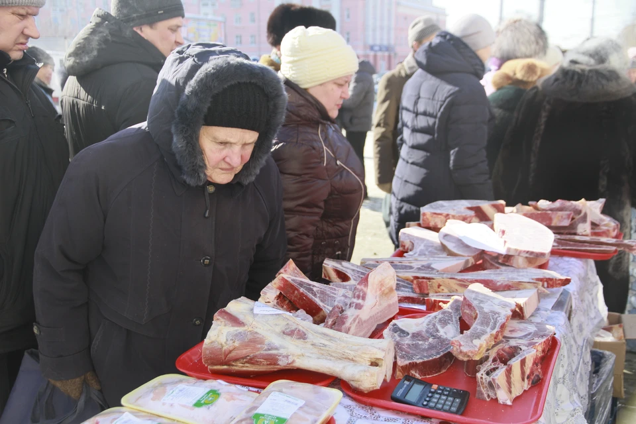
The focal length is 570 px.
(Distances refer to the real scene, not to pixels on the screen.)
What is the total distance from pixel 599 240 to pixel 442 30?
193cm

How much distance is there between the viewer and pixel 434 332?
1707 mm

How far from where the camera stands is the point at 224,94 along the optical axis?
5.96 feet

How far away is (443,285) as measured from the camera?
2.14 metres

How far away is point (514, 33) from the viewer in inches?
202

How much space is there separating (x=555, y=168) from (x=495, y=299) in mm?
2562

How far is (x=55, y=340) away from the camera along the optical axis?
1.89 metres

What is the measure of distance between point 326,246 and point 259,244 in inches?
24.1

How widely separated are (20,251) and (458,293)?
168cm

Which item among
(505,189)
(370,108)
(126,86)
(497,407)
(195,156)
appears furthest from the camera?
(370,108)

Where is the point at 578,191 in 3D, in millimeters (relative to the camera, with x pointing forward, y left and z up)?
(4020, -1833, 147)

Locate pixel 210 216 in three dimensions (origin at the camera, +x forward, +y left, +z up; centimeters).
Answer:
(196, 37, -1)

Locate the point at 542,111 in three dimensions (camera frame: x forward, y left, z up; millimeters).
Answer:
(4078, -1600, 716)

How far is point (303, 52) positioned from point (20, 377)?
1800 mm

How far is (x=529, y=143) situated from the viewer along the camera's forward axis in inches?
167

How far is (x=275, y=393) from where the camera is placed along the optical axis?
132 cm

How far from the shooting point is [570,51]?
4.05 meters

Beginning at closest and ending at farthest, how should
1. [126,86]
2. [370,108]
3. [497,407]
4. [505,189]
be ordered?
[497,407]
[126,86]
[505,189]
[370,108]

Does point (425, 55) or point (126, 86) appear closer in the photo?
point (126, 86)

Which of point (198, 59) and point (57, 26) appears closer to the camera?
point (198, 59)

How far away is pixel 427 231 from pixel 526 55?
3044 millimetres

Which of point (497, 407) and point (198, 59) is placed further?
point (198, 59)

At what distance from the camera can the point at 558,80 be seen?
3.97m
